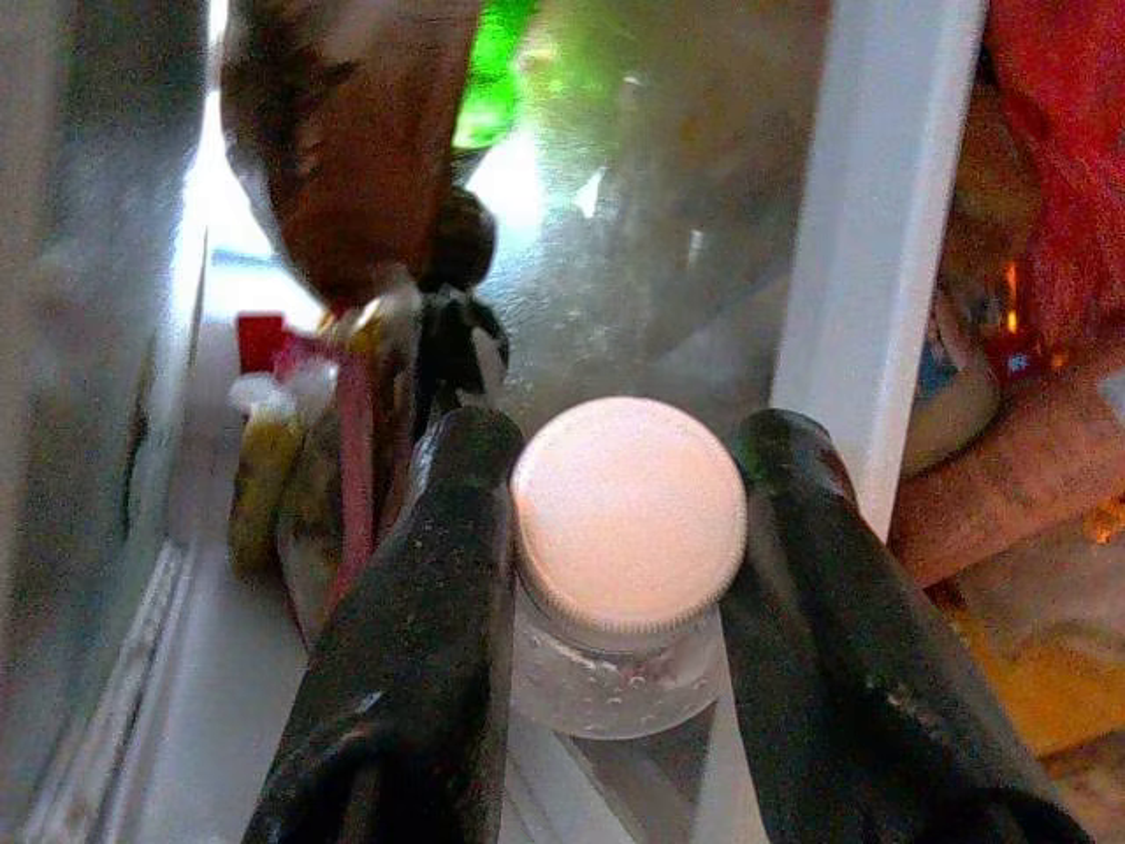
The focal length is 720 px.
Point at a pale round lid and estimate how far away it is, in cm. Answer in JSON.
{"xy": [626, 491], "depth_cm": 8.4}
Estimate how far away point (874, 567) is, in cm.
6.8
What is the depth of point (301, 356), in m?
0.432
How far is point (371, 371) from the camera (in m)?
0.417
